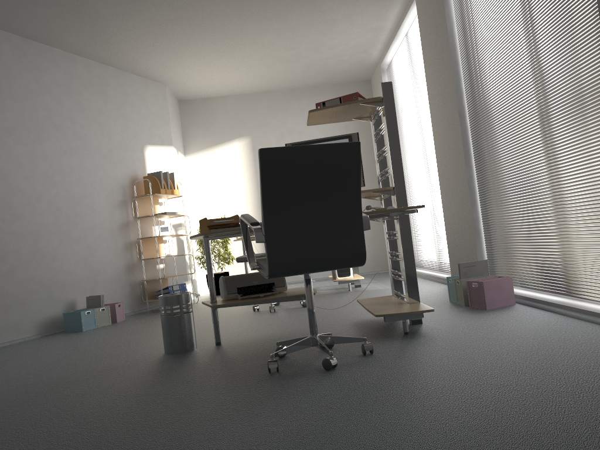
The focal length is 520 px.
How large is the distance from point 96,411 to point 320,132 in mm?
6350

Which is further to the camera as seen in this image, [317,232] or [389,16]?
[389,16]

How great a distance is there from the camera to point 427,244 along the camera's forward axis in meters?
6.18

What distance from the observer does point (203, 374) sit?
8.66 ft

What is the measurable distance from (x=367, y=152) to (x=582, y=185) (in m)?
5.29

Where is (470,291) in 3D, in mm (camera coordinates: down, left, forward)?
(470, -1206, 3669)

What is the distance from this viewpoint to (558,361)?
6.91ft

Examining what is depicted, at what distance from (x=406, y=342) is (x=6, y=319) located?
3.77 meters

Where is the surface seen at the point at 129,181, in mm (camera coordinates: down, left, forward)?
(-526, 2078, 6343)

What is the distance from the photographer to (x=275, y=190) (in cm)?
237

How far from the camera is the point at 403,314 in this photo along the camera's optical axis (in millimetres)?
2968

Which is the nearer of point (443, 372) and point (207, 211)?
point (443, 372)

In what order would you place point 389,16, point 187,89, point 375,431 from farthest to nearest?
point 187,89, point 389,16, point 375,431

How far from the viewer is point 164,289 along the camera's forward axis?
6.31 meters

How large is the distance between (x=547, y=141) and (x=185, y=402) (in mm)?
2549

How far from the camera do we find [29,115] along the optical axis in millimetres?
5195

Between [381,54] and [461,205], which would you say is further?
[381,54]

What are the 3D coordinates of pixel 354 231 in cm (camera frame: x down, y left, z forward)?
(3, -26, 250)

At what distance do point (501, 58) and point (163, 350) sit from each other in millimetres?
3086

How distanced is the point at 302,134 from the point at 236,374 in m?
5.88

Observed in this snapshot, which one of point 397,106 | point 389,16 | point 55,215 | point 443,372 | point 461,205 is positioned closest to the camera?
point 443,372

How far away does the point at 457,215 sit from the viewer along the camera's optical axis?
4764 mm

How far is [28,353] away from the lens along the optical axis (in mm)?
4037
